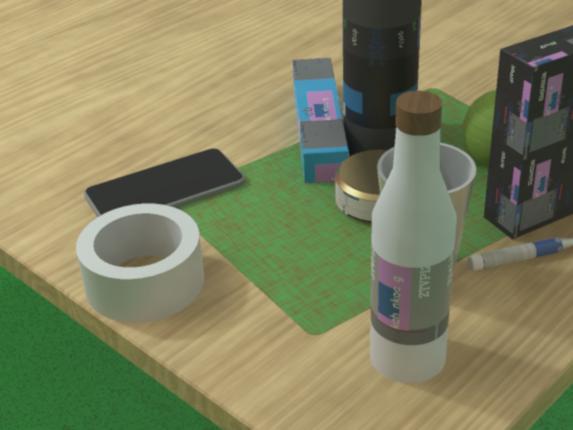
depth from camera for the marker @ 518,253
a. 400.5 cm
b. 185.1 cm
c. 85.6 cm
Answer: c
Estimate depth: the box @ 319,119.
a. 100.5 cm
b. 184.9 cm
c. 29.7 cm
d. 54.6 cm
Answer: a
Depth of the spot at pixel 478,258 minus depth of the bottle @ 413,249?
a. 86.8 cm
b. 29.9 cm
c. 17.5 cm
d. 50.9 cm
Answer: c
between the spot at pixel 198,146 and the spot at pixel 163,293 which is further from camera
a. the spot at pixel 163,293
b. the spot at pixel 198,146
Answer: b
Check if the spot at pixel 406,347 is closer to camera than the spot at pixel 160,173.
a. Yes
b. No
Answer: a
